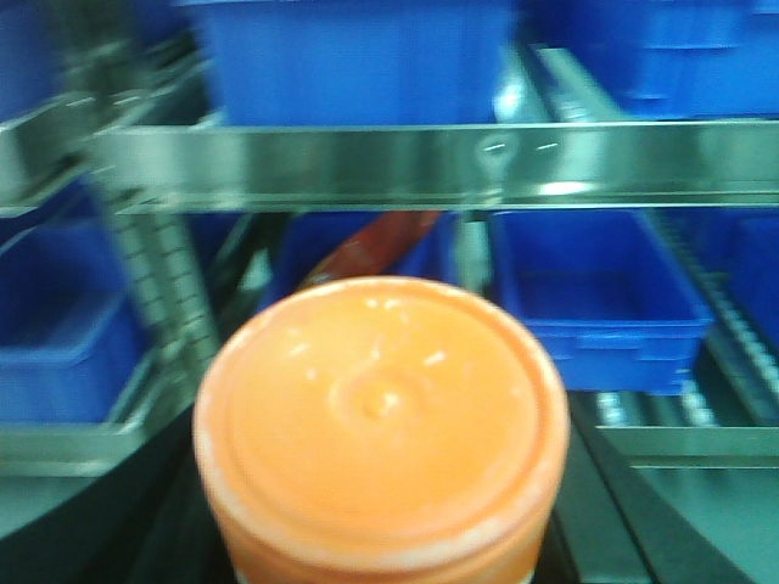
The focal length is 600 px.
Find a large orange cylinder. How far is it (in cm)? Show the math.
Pixel: (381, 413)
Endpoints: (194, 430), (569, 430)
Span in pixels = 569 - 194 = 375 px
Actual span ≈ 5.1 cm
Distance = focal length × actual span / span in pixels = 600 × 5.1 / 375 = 8.2 cm
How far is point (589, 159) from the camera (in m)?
0.660
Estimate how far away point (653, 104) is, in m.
0.647
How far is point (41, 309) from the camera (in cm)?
116.3
